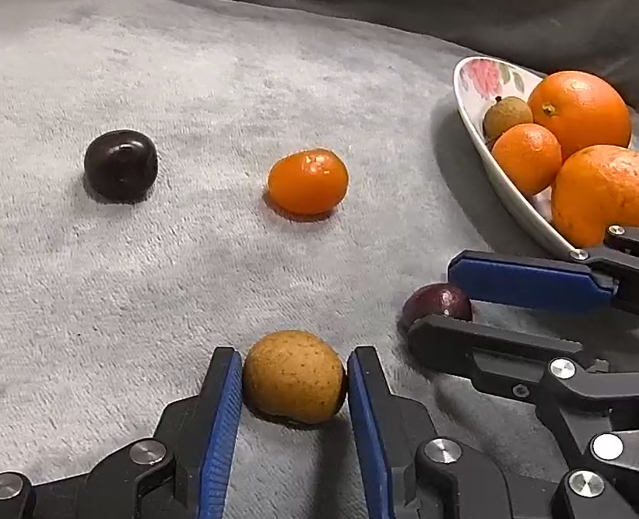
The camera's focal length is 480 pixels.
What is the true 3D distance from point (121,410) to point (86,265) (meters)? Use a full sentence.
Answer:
The direct distance between point (121,410) and point (86,265) works out to 0.046 m.
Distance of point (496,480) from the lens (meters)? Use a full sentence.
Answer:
Along the camera's viewing axis, point (496,480) is 0.072 m out.
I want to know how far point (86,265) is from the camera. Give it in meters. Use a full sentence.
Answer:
Relative to the camera, point (86,265) sits at a depth of 0.130 m.
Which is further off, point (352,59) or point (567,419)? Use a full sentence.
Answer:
Between point (567,419) and point (352,59), the one that lies farther from the camera is point (352,59).
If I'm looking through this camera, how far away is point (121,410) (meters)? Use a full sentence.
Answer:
Relative to the camera, point (121,410) sits at a depth of 0.110 m.
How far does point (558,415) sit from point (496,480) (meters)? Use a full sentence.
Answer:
Point (558,415) lies at a distance from point (496,480) of about 0.045 m.
